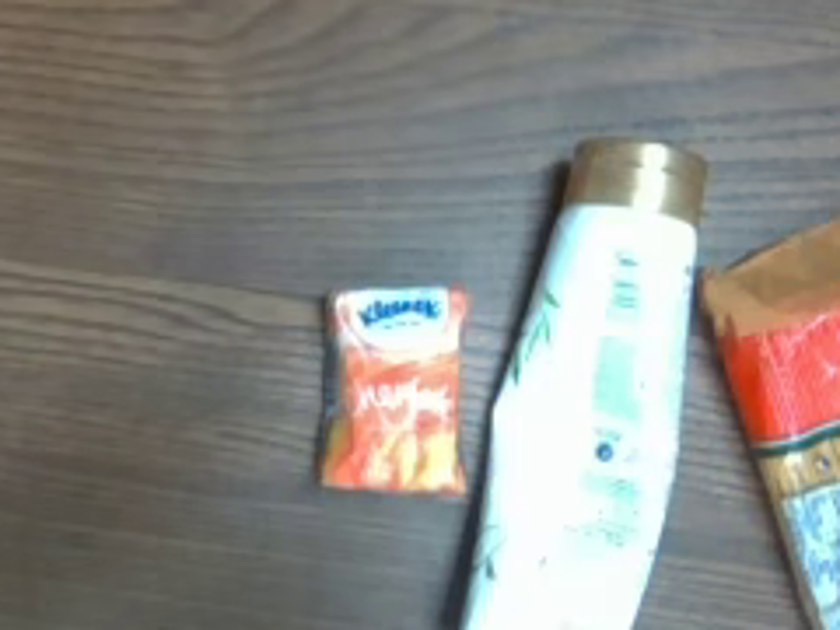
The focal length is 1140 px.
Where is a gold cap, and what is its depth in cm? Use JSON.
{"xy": [631, 173], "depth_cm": 40.7}
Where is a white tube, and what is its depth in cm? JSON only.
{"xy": [586, 435], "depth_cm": 39.6}
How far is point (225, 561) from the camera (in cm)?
43.0
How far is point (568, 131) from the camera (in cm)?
44.6
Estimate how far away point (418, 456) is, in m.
0.403
